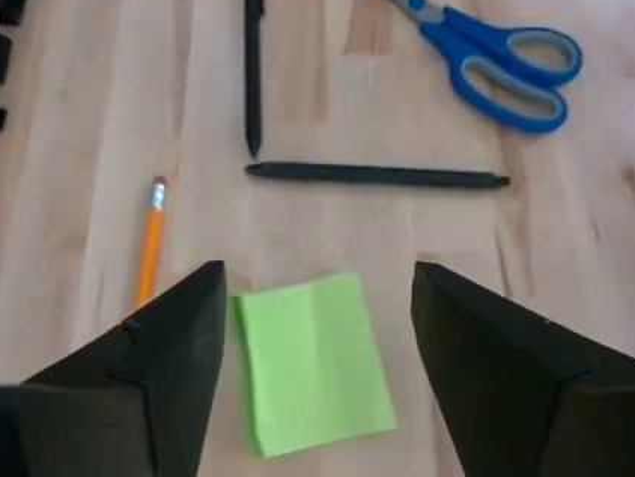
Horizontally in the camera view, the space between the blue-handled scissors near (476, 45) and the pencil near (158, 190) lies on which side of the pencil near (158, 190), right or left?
right
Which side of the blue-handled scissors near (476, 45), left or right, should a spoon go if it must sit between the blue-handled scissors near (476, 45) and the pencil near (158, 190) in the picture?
left
